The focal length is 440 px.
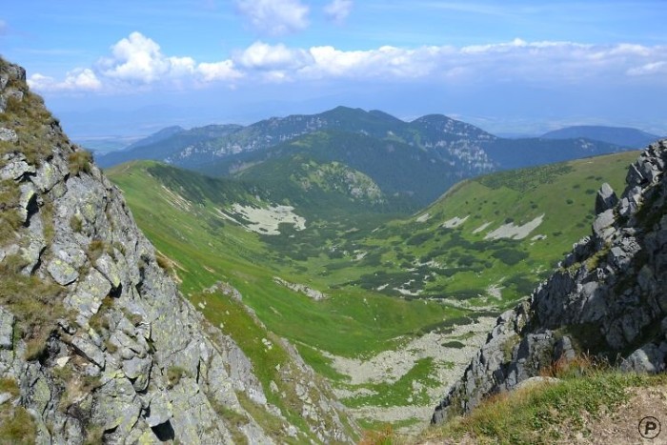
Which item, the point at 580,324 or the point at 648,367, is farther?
the point at 580,324

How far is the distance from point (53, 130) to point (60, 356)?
18.0 metres

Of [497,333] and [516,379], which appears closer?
[516,379]

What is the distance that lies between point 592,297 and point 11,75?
161 feet

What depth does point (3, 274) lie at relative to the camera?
20828 millimetres

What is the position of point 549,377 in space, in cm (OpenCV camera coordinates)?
(952, 685, 1958)

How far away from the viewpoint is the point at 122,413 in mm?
21953

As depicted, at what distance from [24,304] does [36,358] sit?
8.77ft

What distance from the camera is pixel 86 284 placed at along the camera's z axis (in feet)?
79.4

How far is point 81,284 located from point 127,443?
28.1ft

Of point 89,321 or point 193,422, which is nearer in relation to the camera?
point 89,321

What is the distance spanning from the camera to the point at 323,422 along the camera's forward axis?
176 feet

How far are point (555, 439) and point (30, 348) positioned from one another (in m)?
21.2

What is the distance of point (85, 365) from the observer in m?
21.5

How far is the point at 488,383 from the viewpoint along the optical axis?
45031 millimetres

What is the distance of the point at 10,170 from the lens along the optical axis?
82.1 ft

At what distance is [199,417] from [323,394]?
34.5 m

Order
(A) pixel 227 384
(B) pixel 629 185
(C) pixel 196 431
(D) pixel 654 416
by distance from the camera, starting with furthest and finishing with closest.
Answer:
(B) pixel 629 185 → (A) pixel 227 384 → (C) pixel 196 431 → (D) pixel 654 416

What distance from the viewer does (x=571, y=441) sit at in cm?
1423

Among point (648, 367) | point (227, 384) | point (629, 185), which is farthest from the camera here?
point (629, 185)

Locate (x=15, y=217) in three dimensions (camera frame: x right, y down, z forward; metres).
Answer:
(-16.59, -0.25, 23.16)

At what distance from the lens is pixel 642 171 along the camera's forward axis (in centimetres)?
4819

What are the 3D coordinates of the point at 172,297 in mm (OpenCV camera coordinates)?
(-12713, 5960, 35125)
